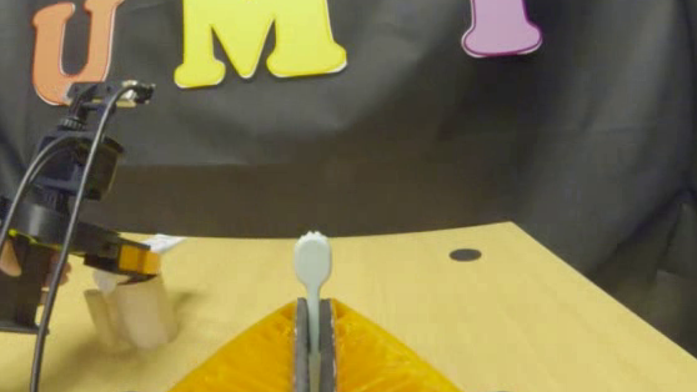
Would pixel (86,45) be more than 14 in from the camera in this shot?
yes
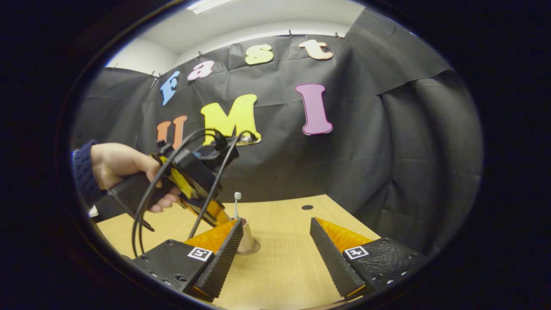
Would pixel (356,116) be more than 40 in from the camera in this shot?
no
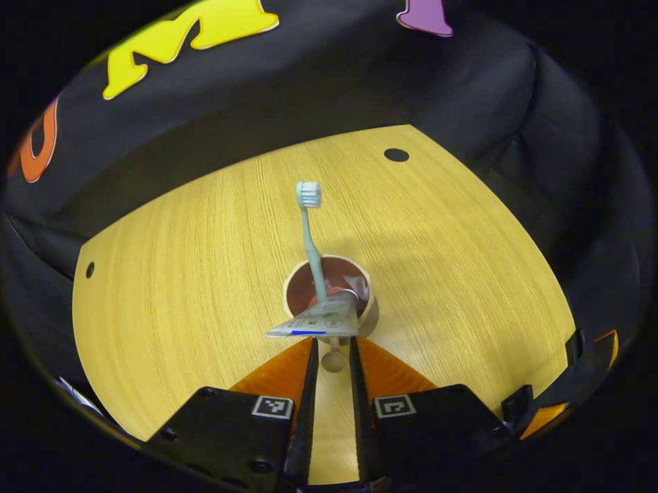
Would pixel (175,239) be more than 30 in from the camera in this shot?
no
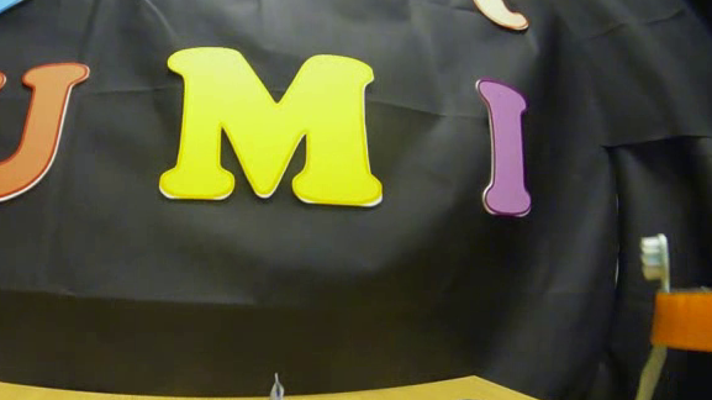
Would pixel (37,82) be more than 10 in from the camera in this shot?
yes
